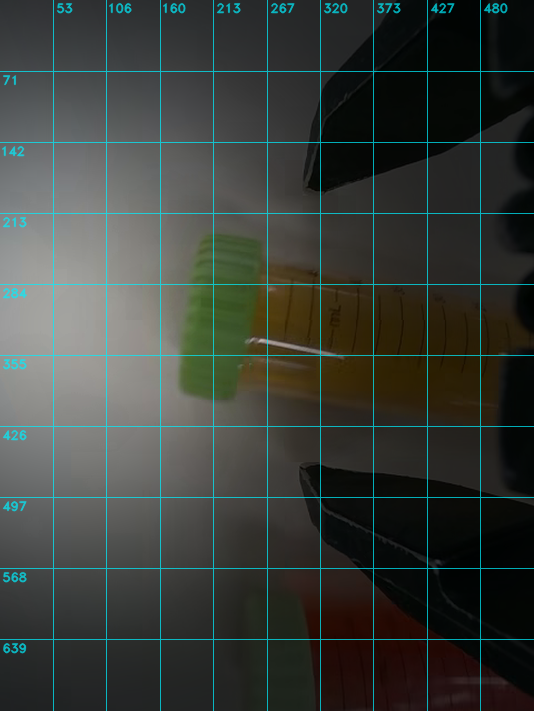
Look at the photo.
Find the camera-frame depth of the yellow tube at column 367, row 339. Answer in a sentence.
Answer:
The range from the camera to the yellow tube at column 367, row 339 is 93 millimetres.
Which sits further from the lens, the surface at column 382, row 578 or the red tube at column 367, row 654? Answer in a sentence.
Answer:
Of the red tube at column 367, row 654 and the surface at column 382, row 578, the more distant from the viewpoint is the red tube at column 367, row 654.
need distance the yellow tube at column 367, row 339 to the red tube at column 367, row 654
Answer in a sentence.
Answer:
As the crow flies, the yellow tube at column 367, row 339 to the red tube at column 367, row 654 is 71 millimetres.
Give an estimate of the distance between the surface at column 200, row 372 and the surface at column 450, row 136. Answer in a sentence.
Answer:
The surface at column 450, row 136 lies at a distance from the surface at column 200, row 372 of about 65 millimetres.
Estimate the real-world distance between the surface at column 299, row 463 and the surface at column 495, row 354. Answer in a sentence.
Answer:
The surface at column 495, row 354 lies at a distance from the surface at column 299, row 463 of about 53 millimetres.
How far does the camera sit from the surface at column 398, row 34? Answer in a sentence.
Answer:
From the lens, the surface at column 398, row 34 is about 61 millimetres away.
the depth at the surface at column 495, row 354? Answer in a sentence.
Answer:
From the viewpoint of this photo, the surface at column 495, row 354 is 92 millimetres away.
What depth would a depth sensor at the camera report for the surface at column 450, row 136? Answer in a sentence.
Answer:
By my estimate, the surface at column 450, row 136 is 80 millimetres from the camera.
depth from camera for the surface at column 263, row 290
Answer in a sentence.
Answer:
Along the camera's viewing axis, the surface at column 263, row 290 is 91 millimetres out.
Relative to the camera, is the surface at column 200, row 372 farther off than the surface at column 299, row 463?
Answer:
Nope
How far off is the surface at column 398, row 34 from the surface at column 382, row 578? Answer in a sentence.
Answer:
Going straight from the surface at column 382, row 578 to the surface at column 398, row 34 covers 77 millimetres.
